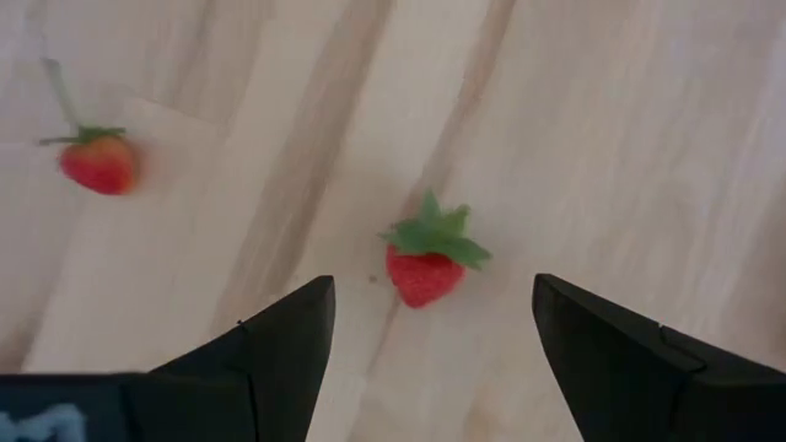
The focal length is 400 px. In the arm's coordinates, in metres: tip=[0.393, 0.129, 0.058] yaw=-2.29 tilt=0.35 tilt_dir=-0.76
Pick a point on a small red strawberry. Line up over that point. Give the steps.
Small red strawberry: at (430, 257)
Going straight down, the gripper lands at: (421, 272)
Offset right in the picture: about 0.003 m
Offset up in the picture: about 0.005 m
Picture right, in the arm's axes = (cos(yaw), sin(yaw)) = (cos(-2.29), sin(-2.29)) = (-0.659, -0.752)
Picture up, in the arm's axes = (-sin(yaw), cos(yaw)) = (0.752, -0.659)
Move = offset right * picture right + offset up * picture up = 0.003 * (-0.659, -0.752) + 0.005 * (0.752, -0.659) = (0.002, -0.006) m
Goal = tip + move = (0.393, 0.129) + (0.002, -0.006) = (0.395, 0.123) m
Distance to move = sqrt(0.002^2 + (-0.006)^2) = 0.006 m
Lined up before the move (within 0.02 m)? 0.006 < 0.02, so yes
